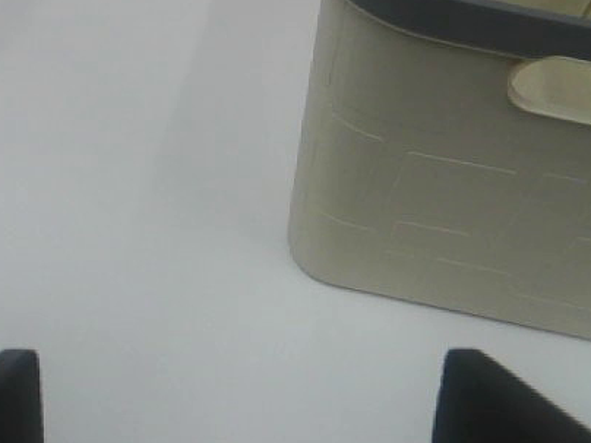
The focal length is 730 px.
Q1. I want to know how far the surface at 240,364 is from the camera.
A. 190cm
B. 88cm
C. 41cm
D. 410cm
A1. C. 41cm

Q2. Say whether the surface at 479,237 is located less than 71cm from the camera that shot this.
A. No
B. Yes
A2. B. Yes

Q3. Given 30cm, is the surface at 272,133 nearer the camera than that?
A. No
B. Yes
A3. A. No

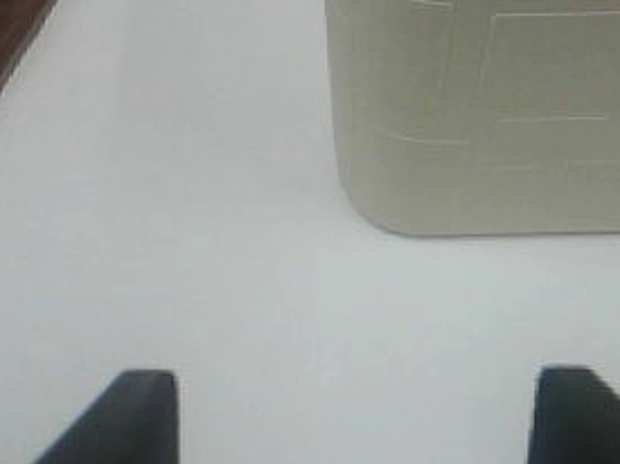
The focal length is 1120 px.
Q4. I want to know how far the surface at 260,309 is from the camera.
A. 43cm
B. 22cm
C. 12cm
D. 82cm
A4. A. 43cm

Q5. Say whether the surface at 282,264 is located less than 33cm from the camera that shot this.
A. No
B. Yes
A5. A. No

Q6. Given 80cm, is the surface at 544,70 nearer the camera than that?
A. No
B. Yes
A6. B. Yes

